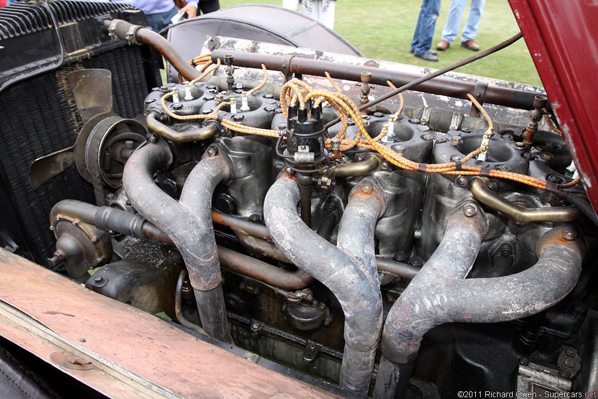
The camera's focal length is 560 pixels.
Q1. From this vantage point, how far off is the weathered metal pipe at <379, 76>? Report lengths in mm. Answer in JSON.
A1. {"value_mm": 1346}

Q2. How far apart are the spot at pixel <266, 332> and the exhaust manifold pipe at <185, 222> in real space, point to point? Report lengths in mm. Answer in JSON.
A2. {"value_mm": 445}

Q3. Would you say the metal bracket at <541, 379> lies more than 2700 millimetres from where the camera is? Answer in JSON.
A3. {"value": false}

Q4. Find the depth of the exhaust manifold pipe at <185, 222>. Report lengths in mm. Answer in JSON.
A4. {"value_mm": 1148}

